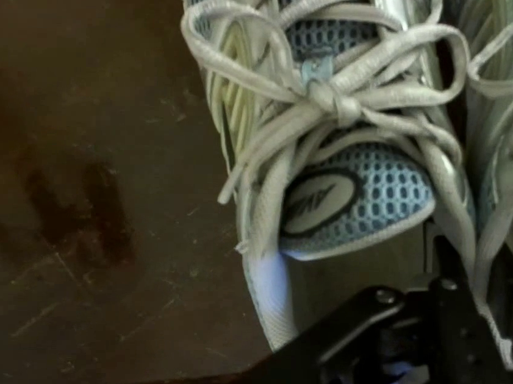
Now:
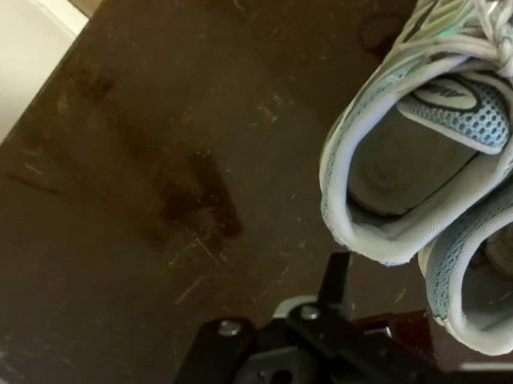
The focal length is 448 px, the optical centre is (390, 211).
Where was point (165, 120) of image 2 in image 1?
[36, 100]
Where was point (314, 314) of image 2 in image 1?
on the gripper
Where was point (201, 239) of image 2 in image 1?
[62, 254]
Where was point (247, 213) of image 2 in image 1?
[129, 227]
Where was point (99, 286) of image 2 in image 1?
out of view
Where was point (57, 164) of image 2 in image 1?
out of view
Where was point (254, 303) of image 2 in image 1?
[122, 342]
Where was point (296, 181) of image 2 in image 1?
[197, 196]
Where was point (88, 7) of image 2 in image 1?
out of view
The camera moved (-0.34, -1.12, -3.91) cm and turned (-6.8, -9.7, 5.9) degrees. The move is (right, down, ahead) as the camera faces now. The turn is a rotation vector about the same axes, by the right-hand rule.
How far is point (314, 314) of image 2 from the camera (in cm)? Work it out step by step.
Match in image 1: it moves with the camera, so can't triangulate
Depth ≈ 11.3 cm
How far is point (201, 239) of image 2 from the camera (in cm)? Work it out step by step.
Match in image 1: (62, 254)
Lens distortion: small
Without the rotation = (62, 254) rotated by (6.8, 9.7, -5.9) degrees = (171, 225)
Disparity in x = 171 - 201 = -30 px
Pixels from centre = 171 - 390 = -219 px
Depth = (focal length · move right - pixels from centre · move ahead) / disparity = (448 · (-0.34) - (-219) · (-3.91)) / (-30) = (-152.32 - 856.29) / (-30) = -1008.61 / (-30) = 33.6 cm
